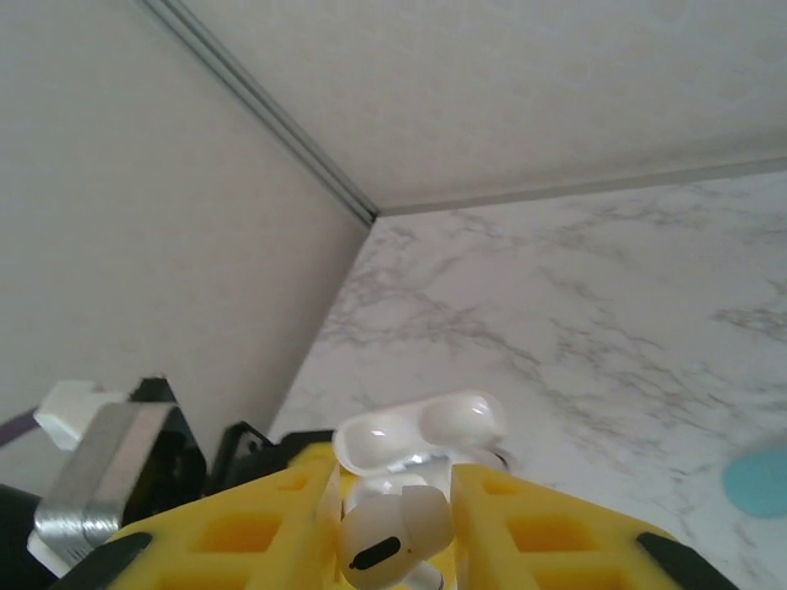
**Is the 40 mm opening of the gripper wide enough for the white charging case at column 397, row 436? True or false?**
true

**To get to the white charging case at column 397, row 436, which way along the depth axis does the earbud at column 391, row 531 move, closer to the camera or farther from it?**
farther

